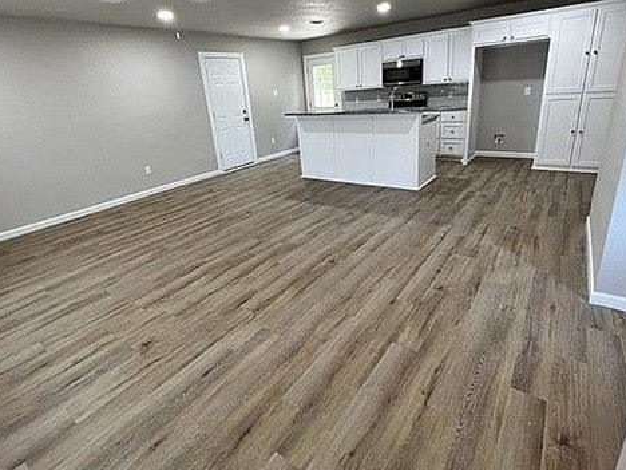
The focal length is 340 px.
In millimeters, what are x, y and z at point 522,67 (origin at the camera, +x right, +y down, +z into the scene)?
(3478, -2785, 5319)

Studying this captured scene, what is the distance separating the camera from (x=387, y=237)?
3368 millimetres

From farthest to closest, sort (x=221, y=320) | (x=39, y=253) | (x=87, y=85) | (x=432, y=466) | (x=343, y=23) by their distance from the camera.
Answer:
1. (x=343, y=23)
2. (x=87, y=85)
3. (x=39, y=253)
4. (x=221, y=320)
5. (x=432, y=466)

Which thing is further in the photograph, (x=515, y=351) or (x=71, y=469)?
(x=515, y=351)

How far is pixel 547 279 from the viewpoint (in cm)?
250

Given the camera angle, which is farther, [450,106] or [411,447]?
[450,106]

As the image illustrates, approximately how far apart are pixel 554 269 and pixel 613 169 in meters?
0.83

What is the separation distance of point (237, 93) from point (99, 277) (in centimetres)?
470

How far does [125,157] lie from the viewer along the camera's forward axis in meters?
5.21

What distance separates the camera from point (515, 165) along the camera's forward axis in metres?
5.42

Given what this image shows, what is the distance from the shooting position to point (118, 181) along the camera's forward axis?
5222 mm

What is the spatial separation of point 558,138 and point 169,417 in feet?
18.8

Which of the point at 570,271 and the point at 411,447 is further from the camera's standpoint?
the point at 570,271

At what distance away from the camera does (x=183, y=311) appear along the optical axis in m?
2.57

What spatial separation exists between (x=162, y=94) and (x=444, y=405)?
5788 millimetres

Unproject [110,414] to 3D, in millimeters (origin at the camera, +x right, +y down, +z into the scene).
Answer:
(-1010, 884, 1839)

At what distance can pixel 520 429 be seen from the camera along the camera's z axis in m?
1.53

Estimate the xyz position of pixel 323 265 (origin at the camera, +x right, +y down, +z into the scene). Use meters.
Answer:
(0.09, 0.25, 2.98)

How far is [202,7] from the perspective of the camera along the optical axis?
4025mm

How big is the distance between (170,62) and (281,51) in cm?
278

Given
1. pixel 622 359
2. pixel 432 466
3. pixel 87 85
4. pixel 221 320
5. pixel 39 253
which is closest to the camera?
pixel 432 466

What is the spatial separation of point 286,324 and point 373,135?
10.7 ft

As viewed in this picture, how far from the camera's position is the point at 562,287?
2.40m
